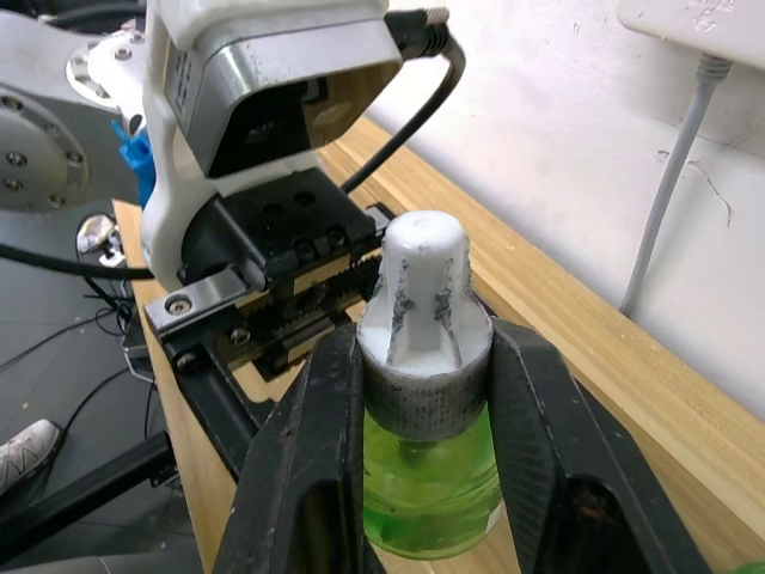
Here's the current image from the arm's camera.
What's the overall length of the white screw cap? ~4.3 cm
Any idea how wide the white screw cap is? ~2.4 cm
If I'm looking through this camera, how far away is the white screw cap? ~8.1 cm
